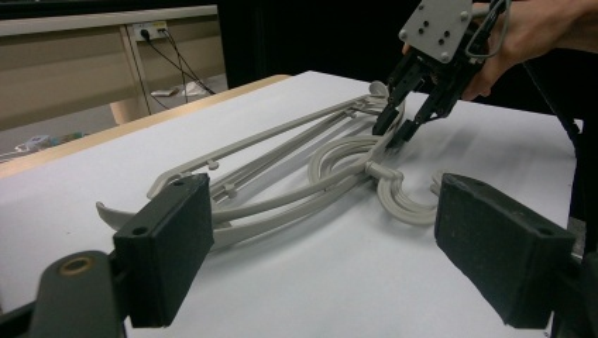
Prompt: Tell me the distance from the viewpoint to the surface at (x=143, y=134). No need to be exact.
Response: About 17 inches from the camera.

Prompt: Range to the surface at (x=261, y=30)? No need to be exact.
Response: It's about 54 inches away.

Prompt: Kindly provide the distance between the surface at (x=100, y=99) and the surface at (x=143, y=134). No need to be exact.
Response: Close to 51 inches.

